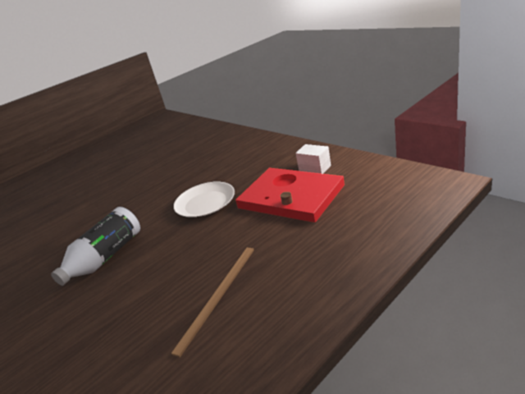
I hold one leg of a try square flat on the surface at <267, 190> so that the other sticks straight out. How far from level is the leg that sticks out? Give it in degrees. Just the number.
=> 90
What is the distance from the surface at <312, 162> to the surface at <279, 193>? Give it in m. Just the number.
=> 0.122
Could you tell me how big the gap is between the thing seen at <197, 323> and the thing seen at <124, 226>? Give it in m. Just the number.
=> 0.246
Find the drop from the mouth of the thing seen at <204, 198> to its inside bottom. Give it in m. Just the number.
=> 0.012
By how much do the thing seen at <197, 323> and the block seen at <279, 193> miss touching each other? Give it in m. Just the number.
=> 0.106
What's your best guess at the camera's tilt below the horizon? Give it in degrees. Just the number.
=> 31
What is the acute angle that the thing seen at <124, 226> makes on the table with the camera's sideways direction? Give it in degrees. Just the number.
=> 61
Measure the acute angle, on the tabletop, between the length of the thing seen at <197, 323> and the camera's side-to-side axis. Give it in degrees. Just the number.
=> 64
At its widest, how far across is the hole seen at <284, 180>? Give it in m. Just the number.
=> 0.052
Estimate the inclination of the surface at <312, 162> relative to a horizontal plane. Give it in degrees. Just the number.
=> 90
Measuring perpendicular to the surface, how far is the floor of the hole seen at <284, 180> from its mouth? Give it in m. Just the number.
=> 0.013
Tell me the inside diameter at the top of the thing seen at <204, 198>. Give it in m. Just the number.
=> 0.133
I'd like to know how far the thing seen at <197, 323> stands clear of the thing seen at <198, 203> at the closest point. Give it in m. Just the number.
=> 0.144
